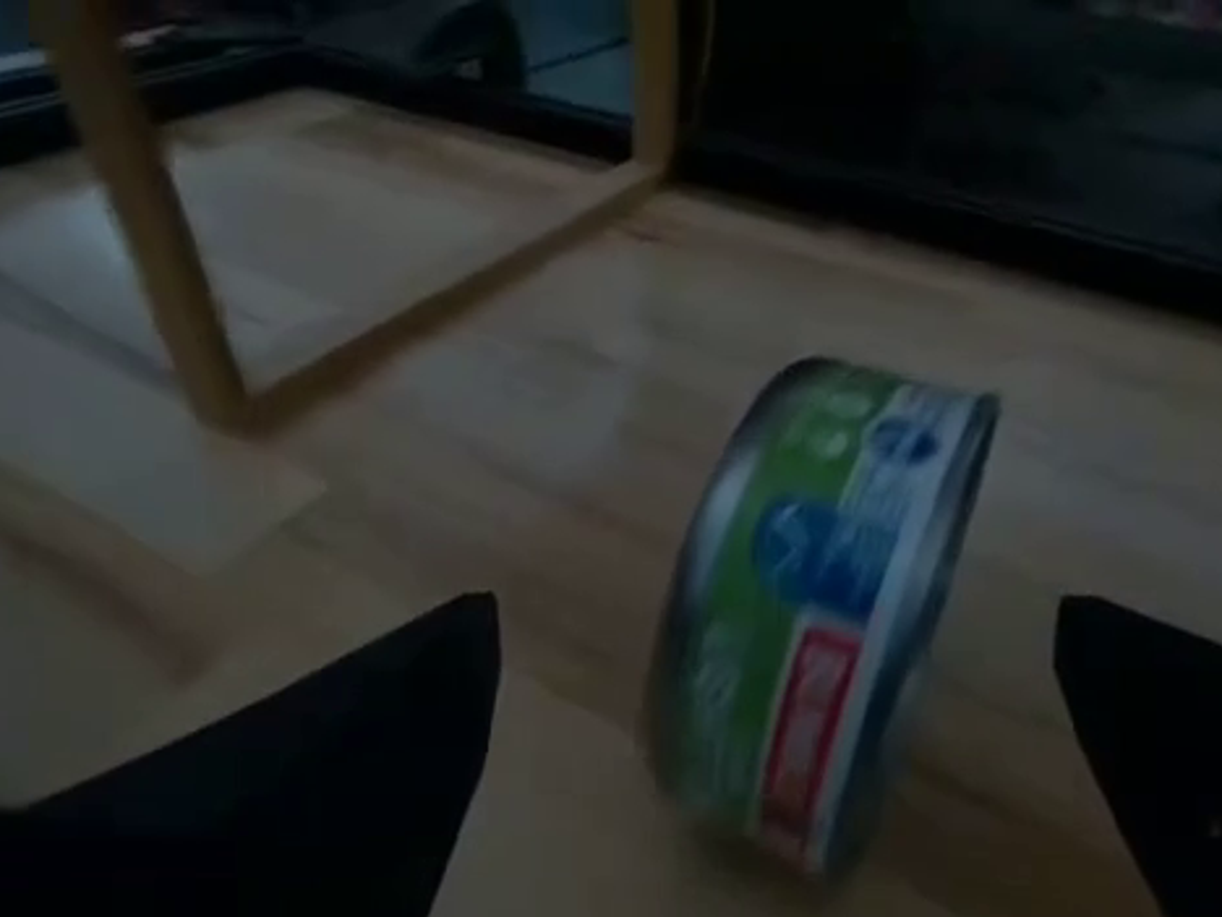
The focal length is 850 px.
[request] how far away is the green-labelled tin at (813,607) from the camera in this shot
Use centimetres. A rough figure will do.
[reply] 12 centimeters
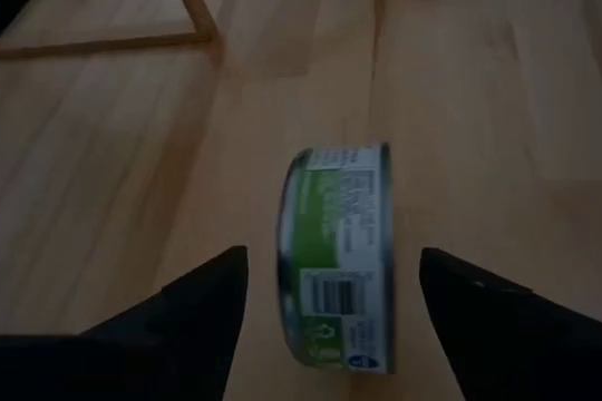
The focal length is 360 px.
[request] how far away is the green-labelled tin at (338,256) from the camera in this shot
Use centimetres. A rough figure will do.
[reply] 10 centimeters
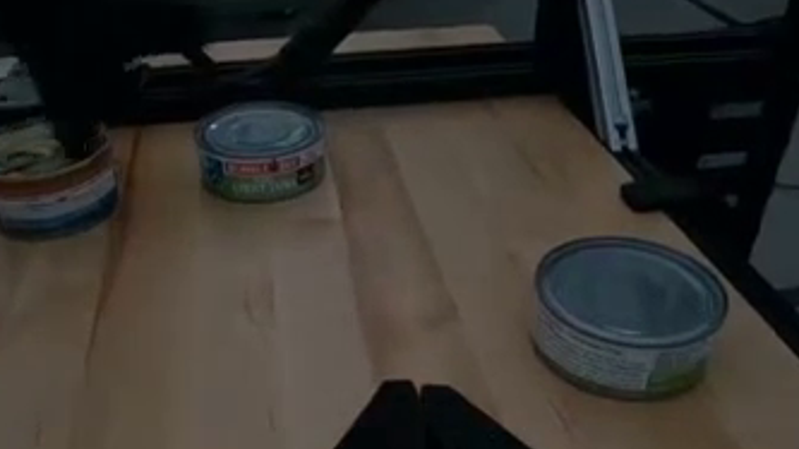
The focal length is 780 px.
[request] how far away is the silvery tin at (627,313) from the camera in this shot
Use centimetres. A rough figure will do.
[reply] 34 centimeters
